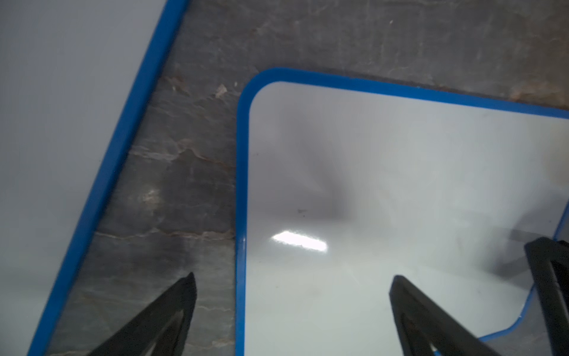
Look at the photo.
For a student exercise: find the displacement, in the gripper frame, from the fingertips to the whiteboard seen at [390, 179].
A) left: 6.5 centimeters / up: 2.8 centimeters / forward: 5.0 centimeters B) right: 6.5 centimeters / down: 2.8 centimeters / forward: 5.0 centimeters C) left: 6.5 centimeters / down: 2.8 centimeters / forward: 5.0 centimeters D) right: 6.5 centimeters / up: 2.8 centimeters / forward: 5.0 centimeters
Answer: D
